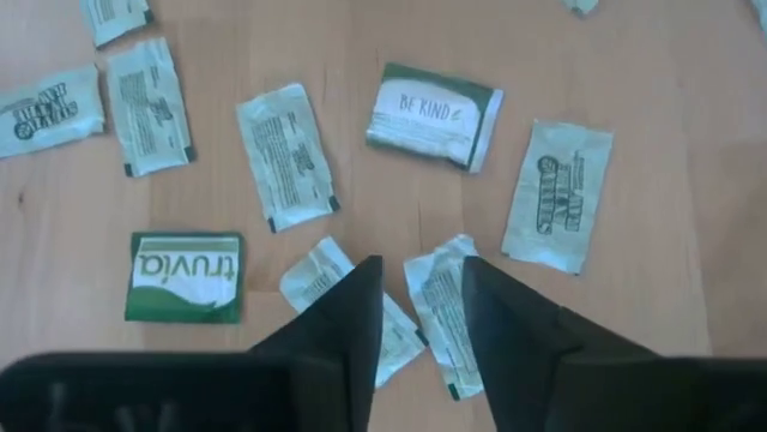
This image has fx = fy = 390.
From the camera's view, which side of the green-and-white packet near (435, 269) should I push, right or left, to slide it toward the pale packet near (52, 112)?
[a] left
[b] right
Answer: [b]
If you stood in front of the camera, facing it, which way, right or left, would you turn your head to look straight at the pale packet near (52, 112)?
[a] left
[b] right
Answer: [b]
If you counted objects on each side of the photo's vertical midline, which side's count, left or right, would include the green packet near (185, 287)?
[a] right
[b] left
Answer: [b]
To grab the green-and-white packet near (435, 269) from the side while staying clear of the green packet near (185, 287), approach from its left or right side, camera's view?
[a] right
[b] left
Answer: [a]
